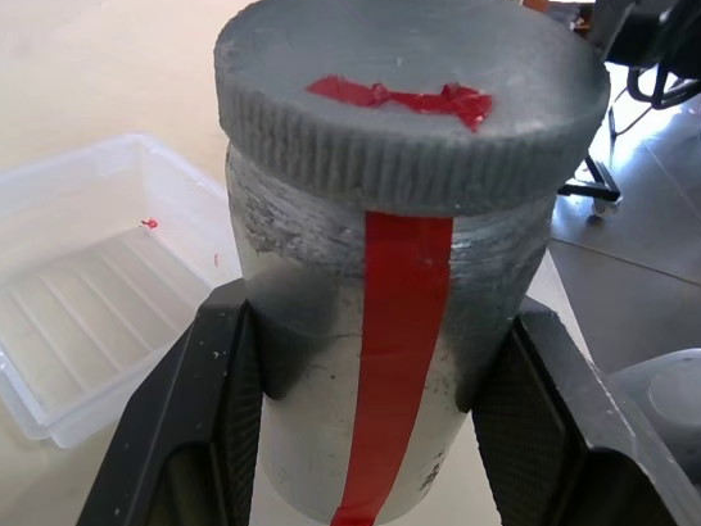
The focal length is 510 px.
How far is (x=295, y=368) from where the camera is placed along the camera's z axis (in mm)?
75

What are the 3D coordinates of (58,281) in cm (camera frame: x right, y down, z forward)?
(-12.1, 0.8, 20.3)

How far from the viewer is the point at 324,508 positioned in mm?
96

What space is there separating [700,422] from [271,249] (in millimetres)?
361

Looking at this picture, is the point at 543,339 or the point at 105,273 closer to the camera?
the point at 543,339

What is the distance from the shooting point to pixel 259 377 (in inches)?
3.31

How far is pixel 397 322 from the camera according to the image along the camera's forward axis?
0.06 metres

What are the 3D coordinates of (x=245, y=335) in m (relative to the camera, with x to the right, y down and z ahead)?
(-0.016, 0.011, 0.074)

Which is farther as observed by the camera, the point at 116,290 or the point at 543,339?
the point at 116,290

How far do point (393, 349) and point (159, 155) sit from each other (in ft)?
0.60

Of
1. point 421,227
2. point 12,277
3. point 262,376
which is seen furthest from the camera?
point 12,277

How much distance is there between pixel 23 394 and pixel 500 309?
0.14m

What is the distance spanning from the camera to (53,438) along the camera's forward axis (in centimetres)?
14.4

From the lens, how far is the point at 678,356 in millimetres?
353

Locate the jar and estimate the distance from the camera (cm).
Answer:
(390, 335), 6.4 cm

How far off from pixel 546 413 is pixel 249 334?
4.3cm

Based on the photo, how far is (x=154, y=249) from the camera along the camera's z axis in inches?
8.88

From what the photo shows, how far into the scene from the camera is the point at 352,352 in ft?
0.22

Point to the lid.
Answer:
[411,91]

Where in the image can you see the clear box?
(71, 296)
